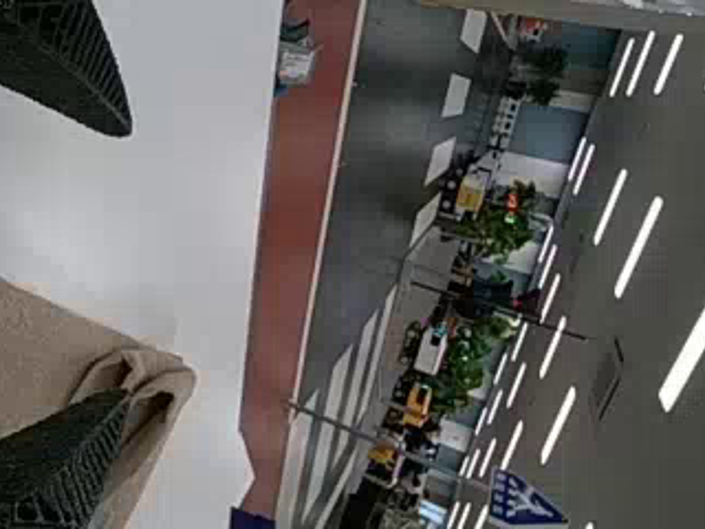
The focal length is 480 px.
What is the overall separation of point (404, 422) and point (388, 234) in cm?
457.7

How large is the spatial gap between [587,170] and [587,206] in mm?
1060

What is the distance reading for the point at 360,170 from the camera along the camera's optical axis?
141.40 inches

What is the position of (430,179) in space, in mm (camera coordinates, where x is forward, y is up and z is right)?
(6503, 1145, 1044)

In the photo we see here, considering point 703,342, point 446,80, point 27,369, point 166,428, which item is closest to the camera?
point 27,369

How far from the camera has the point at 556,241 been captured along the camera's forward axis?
10.465 meters

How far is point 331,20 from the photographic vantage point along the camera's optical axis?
2.477 meters

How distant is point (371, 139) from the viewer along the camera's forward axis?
3618mm

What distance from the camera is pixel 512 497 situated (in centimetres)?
311.4

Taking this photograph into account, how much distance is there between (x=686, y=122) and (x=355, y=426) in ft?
17.450

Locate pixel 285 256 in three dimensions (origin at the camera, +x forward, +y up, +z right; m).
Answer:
(2.857, 0.047, -0.407)

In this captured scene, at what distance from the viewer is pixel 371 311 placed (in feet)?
17.174

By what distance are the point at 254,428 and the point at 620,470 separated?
323.9 centimetres

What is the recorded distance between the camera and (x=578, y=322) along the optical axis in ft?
23.079

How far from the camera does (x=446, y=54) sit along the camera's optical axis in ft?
17.201

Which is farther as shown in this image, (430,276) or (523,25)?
(523,25)

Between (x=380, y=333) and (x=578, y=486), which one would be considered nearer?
(x=578, y=486)

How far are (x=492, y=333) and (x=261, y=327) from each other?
789.2 centimetres

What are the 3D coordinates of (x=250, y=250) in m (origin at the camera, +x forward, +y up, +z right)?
(0.536, 0.016, -0.117)

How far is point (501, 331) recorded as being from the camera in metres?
9.924

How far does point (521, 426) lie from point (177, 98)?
8930mm

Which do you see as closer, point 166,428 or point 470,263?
point 166,428

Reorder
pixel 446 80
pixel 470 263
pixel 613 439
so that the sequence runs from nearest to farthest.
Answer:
1. pixel 613 439
2. pixel 446 80
3. pixel 470 263
